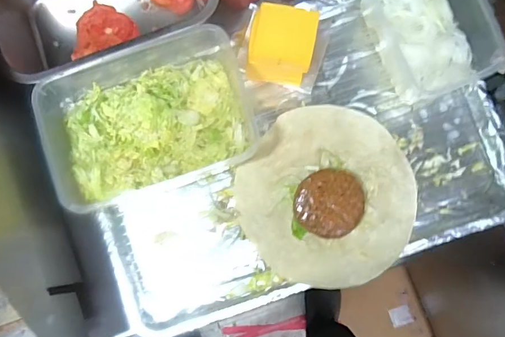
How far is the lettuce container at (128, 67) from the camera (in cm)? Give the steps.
Endpoints: (44, 156), (245, 86)
Real span ≈ 29.8 cm
Span in the image = √((245 − 44)² + (156 − 86)²) = 213 px
Focal length ≈ 400 px
Distance = focal length × real span / span in the image = 400 × 29.8 / 213 = 56.0 cm
